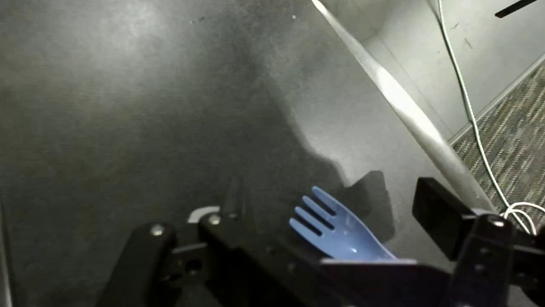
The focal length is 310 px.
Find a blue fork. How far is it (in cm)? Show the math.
Location: (349, 242)
Edge pixels: (328, 254), (357, 218)
Apparent size = sqrt((357 - 328)^2 + (254 - 218)^2) = 46 px
True size: about 2.6 cm
Depth = focal length * true size / apparent size = 310 * 2.6 / 46 = 17.5 cm
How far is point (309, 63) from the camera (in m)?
0.177
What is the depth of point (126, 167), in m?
0.159
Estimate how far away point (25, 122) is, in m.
0.152
